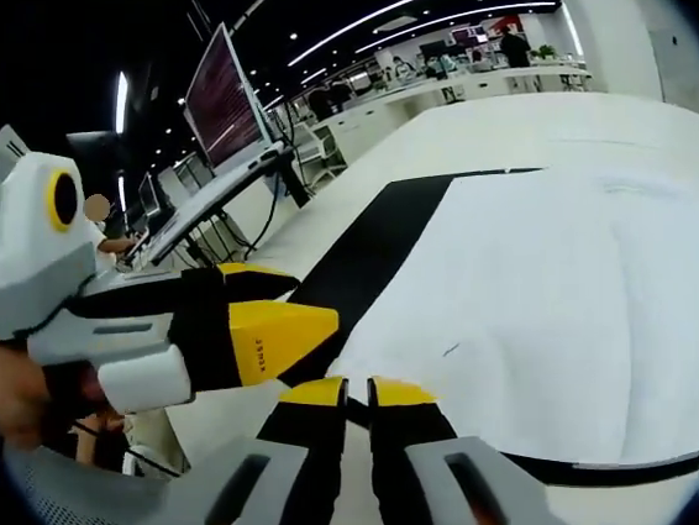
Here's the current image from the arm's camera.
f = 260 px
Need depth of the spot at 299,151 from the camera.
[a] 304.9 centimetres
[b] 429.5 centimetres
=> a
Work out whether the spot at 305,136 or the spot at 348,330 is the more distant one.
[a] the spot at 348,330
[b] the spot at 305,136
=> b
Let me know whether the spot at 539,311 is farther from the camera than 20 centimetres.
[a] Yes
[b] No
=> b
Which is at a greater distance from the camera, the spot at 530,106 or the spot at 431,407?
[a] the spot at 431,407
[b] the spot at 530,106
=> b
Measure how far the spot at 530,106 and the spot at 348,330 are from each other.
[a] 42.6 centimetres
[b] 72.7 centimetres
=> b
Guess how far the spot at 256,407 is from the lens.
[a] 9.7 centimetres
[b] 17.3 centimetres
=> b
Distance, the spot at 299,151 to the spot at 256,407?
[a] 330.0 centimetres
[b] 82.1 centimetres
[c] 164.6 centimetres
[d] 40.9 centimetres
=> a
Say how far the spot at 539,311 is from the spot at 431,407.
[a] 5.1 centimetres
[b] 36.6 centimetres
[c] 18.9 centimetres
[d] 9.8 centimetres
=> d
